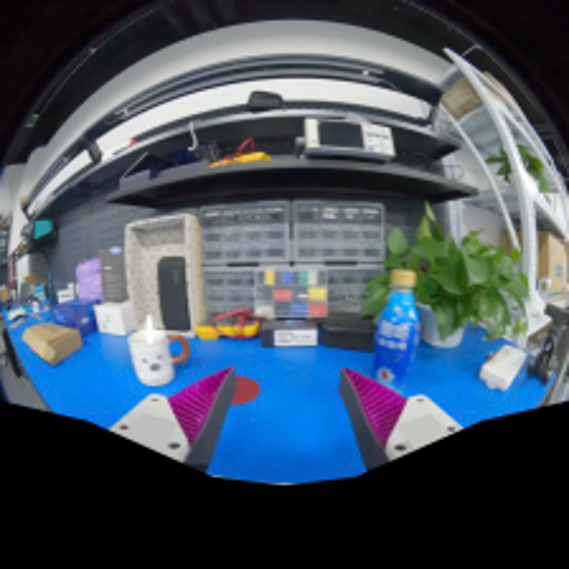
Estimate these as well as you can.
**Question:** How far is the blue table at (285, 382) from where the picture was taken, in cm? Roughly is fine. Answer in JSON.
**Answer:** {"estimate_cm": 39}

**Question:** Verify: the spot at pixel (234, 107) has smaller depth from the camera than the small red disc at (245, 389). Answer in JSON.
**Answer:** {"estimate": false}

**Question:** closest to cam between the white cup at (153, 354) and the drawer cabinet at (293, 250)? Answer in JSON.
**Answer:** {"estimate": "white cup"}

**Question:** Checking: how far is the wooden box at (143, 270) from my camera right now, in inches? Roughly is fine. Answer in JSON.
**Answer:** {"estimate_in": 25}

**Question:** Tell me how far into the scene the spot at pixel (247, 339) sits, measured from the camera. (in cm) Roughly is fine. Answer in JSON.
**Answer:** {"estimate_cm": 60}

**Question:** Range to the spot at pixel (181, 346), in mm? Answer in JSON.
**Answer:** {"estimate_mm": 527}

